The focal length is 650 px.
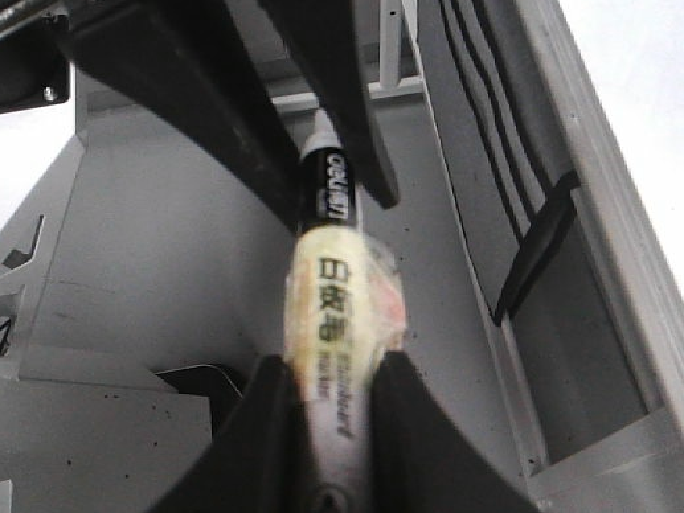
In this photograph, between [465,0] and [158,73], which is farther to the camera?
[465,0]

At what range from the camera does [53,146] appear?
43.1cm

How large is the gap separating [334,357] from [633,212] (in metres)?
0.20

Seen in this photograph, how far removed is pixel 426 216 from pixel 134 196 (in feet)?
1.93

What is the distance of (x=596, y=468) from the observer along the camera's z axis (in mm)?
455

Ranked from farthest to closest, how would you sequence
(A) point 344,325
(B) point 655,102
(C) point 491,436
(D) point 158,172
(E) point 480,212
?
1. (D) point 158,172
2. (C) point 491,436
3. (E) point 480,212
4. (B) point 655,102
5. (A) point 344,325

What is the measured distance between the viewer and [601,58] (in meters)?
0.29

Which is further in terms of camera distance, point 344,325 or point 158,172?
point 158,172

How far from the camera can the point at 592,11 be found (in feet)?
0.98

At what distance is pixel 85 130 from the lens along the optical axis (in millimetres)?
454

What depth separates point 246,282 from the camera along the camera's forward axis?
47.43 inches

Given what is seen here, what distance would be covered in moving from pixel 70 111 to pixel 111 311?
0.83 metres

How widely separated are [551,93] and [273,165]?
0.21 metres

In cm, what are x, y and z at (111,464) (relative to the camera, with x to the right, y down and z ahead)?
(-22.4, 20.2, 64.0)

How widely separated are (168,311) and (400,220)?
460 mm

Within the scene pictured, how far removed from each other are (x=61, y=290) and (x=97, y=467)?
0.69 m

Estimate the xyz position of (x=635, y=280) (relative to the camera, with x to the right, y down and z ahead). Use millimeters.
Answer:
(119, 10, 266)

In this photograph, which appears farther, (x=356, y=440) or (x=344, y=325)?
(x=344, y=325)

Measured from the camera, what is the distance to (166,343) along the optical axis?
116.8 cm

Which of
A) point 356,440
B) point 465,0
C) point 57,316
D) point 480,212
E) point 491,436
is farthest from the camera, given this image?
point 57,316

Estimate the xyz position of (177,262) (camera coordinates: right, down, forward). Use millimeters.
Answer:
(-314, 11, 1235)

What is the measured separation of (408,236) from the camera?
119.2 centimetres

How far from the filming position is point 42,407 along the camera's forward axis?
1.899ft
